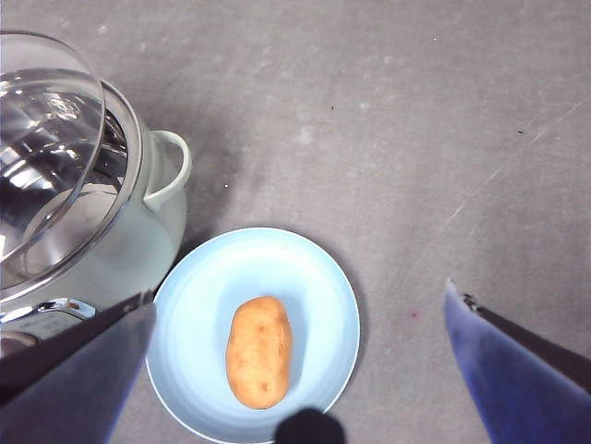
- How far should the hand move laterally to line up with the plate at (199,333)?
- Left: 10.1 centimetres
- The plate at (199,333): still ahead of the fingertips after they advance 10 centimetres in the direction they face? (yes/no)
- Yes
